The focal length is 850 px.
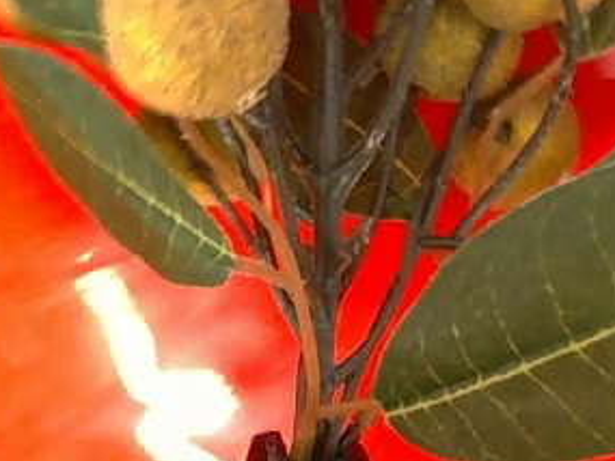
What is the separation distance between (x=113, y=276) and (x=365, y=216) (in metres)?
0.079

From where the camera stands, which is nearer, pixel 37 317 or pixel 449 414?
pixel 449 414

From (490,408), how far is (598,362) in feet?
0.053

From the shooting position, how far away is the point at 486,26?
0.490 ft

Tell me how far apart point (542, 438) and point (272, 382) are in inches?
3.96

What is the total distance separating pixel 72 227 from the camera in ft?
0.657

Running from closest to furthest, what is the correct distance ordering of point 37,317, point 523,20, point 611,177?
point 611,177 < point 523,20 < point 37,317

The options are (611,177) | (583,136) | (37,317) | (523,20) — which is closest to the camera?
(611,177)

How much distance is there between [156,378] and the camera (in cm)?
20.7

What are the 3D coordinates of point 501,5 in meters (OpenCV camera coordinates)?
(0.031, -0.036, 0.140)

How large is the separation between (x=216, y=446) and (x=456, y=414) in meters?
0.105

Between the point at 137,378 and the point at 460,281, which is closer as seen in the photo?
the point at 460,281

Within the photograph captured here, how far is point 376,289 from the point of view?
7.37 inches

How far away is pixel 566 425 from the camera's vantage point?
4.39 inches

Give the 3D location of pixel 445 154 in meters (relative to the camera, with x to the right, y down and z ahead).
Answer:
(0.025, -0.013, 0.153)

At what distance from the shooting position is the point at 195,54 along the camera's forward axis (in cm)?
12.1

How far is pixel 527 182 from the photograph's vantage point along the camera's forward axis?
15.8 centimetres

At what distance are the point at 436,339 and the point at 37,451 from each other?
5.35 inches

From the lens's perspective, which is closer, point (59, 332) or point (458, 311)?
point (458, 311)

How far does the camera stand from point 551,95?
0.154 metres

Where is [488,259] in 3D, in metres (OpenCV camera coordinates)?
(0.025, 0.004, 0.118)

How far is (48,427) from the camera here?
0.699 ft
